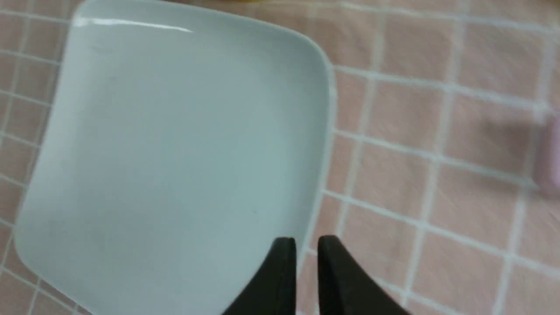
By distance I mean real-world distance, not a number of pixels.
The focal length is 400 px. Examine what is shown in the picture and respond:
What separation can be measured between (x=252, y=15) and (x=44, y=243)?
0.279 meters

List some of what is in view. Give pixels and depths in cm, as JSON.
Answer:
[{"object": "small pink cube", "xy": [551, 161], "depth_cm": 22.3}]

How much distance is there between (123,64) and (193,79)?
0.074m

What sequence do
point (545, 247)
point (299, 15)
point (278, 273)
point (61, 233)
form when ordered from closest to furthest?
point (278, 273) → point (545, 247) → point (299, 15) → point (61, 233)

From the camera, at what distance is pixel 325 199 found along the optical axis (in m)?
0.273

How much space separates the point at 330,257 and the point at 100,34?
0.339 metres

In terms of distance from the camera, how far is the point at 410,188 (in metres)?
0.253

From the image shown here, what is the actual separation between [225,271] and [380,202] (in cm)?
12.8

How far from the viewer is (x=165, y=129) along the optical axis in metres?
0.326

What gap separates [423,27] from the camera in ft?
0.838

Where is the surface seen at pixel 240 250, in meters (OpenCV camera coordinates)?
(-0.028, 0.065, 0.297)

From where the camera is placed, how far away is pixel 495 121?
0.780 ft

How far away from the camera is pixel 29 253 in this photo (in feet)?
1.229

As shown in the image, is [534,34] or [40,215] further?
[40,215]

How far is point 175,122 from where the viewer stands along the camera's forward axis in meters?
0.323

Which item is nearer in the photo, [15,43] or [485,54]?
[485,54]

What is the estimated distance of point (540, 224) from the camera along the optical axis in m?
0.225

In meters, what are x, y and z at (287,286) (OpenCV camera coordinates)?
(0.002, 0.027, 0.088)
